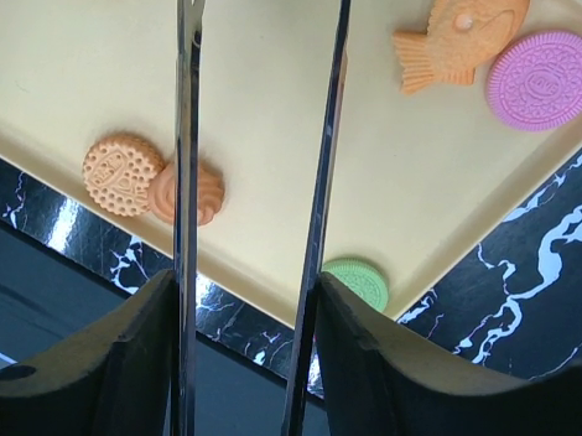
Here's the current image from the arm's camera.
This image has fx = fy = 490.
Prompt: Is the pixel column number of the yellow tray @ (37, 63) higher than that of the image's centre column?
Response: no

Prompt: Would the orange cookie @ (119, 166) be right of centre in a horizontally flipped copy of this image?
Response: yes

